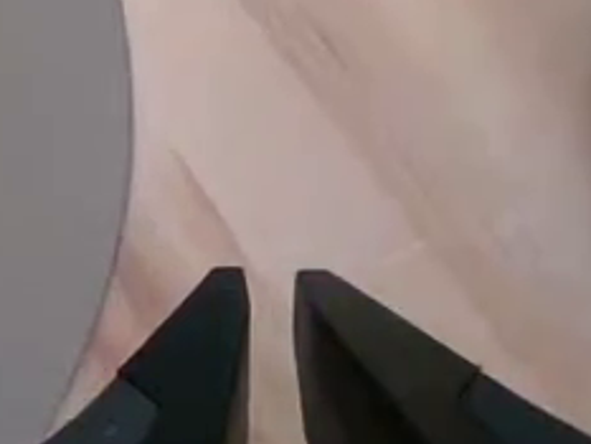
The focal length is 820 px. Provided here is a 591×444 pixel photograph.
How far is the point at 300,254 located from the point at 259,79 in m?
0.057

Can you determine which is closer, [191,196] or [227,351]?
[227,351]

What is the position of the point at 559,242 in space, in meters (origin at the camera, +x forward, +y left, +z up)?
(0.252, -0.076, -0.005)

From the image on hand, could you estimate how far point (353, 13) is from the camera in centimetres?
26.3

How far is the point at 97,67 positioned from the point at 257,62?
0.053m

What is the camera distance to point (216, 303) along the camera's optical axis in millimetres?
94

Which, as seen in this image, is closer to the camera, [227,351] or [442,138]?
[227,351]

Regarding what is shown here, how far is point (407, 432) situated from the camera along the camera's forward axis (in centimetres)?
7.0

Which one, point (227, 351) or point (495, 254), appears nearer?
point (227, 351)

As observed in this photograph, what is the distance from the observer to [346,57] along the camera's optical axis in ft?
0.858

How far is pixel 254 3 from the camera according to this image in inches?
10.45

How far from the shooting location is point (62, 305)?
258 mm

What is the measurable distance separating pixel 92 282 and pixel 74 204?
0.086 feet

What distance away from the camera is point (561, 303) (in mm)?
250

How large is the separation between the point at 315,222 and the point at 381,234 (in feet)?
0.066

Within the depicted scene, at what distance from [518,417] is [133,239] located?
0.661ft

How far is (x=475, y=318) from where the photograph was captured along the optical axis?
0.251 meters

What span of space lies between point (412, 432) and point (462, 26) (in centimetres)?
21.1

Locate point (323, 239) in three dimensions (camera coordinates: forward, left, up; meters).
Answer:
(0.256, -0.008, -0.005)

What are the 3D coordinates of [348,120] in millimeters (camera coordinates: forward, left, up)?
(259, -16, 32)

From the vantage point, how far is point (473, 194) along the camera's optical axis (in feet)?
0.836
